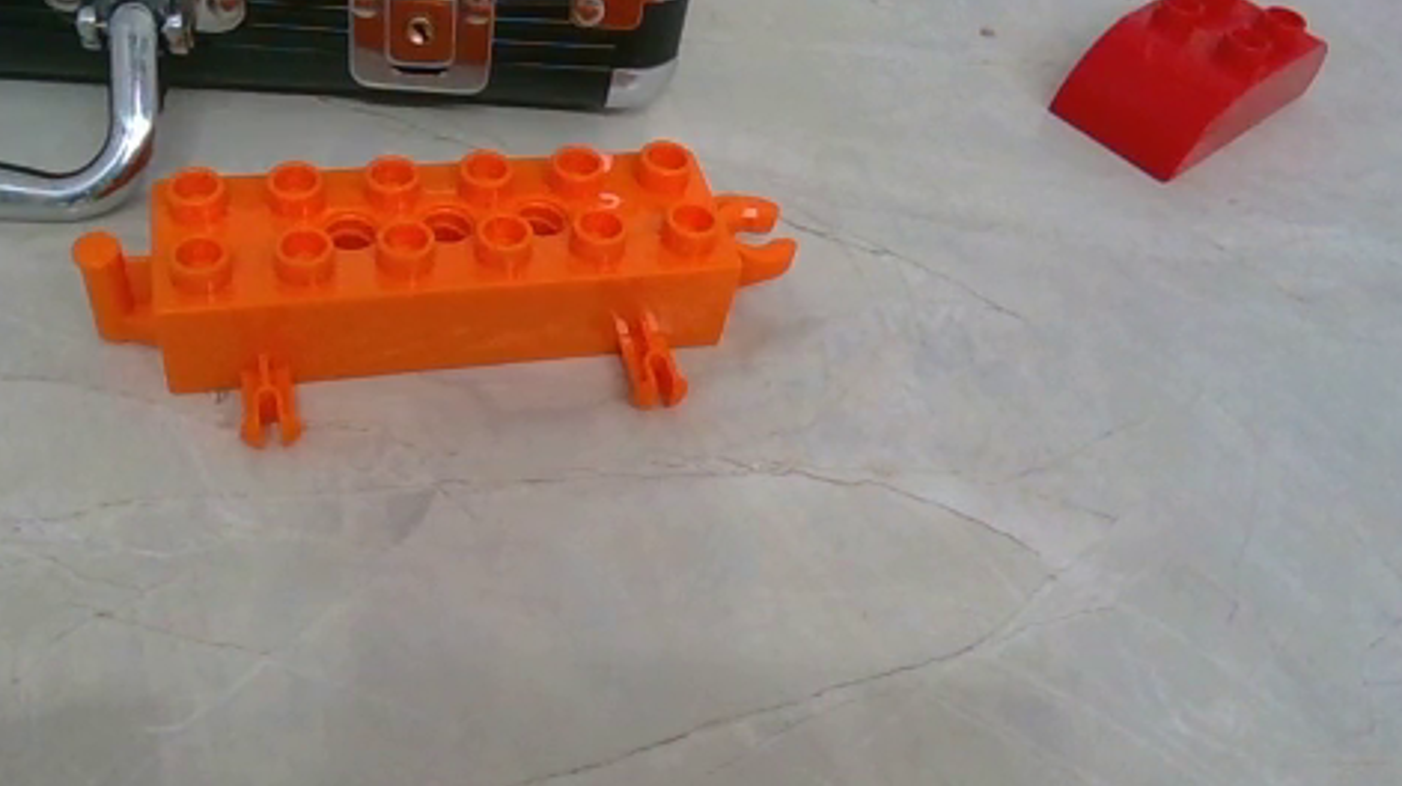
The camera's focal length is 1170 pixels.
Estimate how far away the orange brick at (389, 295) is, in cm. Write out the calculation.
Real span ~ 11.8 cm
Opposite edges: (94, 314), (783, 271)
Apparent span = sqrt((783 - 94)**2 + (314 - 271)**2) = 690 px
Distance from the camera = focal length * real span / apparent span = 1170 * 11.8 / 690 = 20.0 cm
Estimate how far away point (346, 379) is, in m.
0.20
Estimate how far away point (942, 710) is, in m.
0.17
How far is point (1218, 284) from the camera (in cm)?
23.4
